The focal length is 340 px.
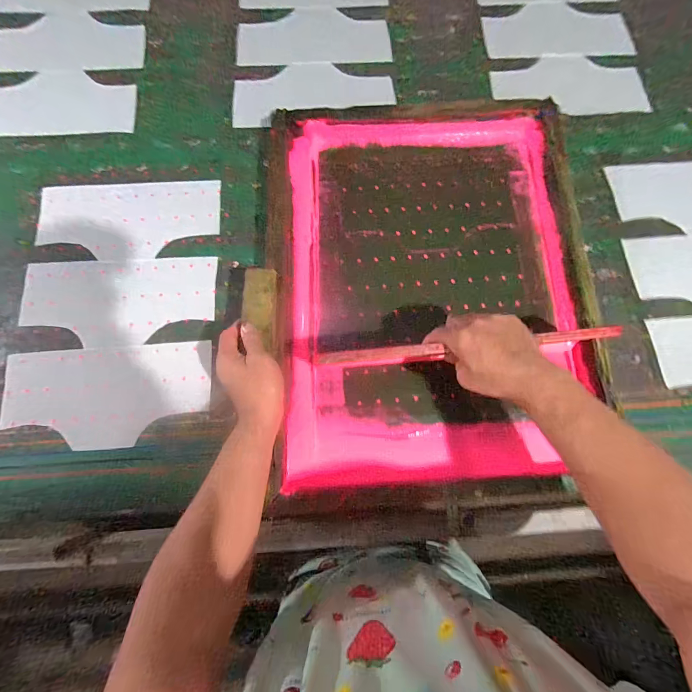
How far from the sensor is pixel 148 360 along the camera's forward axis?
1.779 ft

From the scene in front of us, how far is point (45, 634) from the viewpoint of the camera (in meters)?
1.168

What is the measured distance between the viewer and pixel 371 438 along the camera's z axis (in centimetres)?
51.8

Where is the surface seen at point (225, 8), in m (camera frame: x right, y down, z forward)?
(-0.270, -0.757, 0.770)

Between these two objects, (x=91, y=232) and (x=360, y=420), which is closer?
(x=360, y=420)

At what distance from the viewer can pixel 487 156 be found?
65.2 centimetres

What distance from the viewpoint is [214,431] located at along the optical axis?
526mm

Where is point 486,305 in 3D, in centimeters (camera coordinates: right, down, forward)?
(23.5, -6.8, 57.5)

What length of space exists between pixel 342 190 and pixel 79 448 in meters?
0.603

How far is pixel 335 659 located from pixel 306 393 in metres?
0.311

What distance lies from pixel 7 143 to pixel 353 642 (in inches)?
37.96

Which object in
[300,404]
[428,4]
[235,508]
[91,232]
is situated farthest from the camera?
[428,4]

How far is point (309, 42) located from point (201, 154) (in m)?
0.350

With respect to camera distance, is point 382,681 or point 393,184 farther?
point 393,184

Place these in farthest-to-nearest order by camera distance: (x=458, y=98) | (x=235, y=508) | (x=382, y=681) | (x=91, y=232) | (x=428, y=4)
(x=428, y=4)
(x=458, y=98)
(x=91, y=232)
(x=235, y=508)
(x=382, y=681)

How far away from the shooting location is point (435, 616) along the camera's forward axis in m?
0.320

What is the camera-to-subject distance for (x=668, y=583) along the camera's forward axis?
0.912 feet

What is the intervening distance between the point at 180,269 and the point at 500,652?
637mm

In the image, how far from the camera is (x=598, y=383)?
0.510 m

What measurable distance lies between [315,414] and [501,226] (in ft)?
1.524

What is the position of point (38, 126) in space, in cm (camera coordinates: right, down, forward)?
(-61.9, -44.2, 68.9)

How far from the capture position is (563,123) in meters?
0.640

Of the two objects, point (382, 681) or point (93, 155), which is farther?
point (93, 155)
